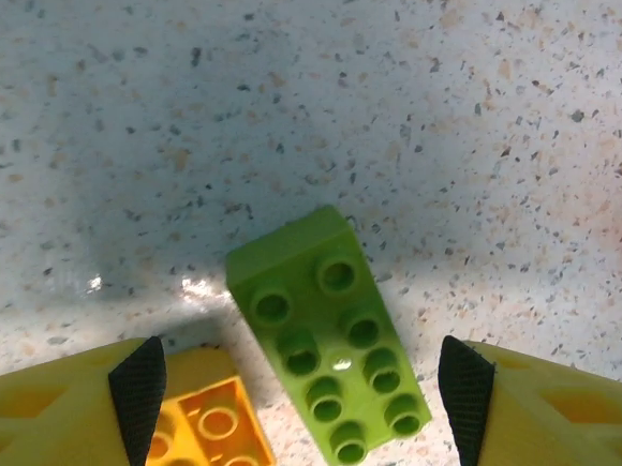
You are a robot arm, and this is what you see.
I need to point straight at the lime green brick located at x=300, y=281. How much left/right, how much up/down (mm)?
=> 1 millimeter to the left / 15 millimeters up
Along the gripper's forward direction, how far do the fingertips have left to the lime green brick (mm)?
=> 9 millimeters
What direction, left or right, puts the gripper in line with the orange lego located at x=207, y=425?
A) left
B) right
=> A
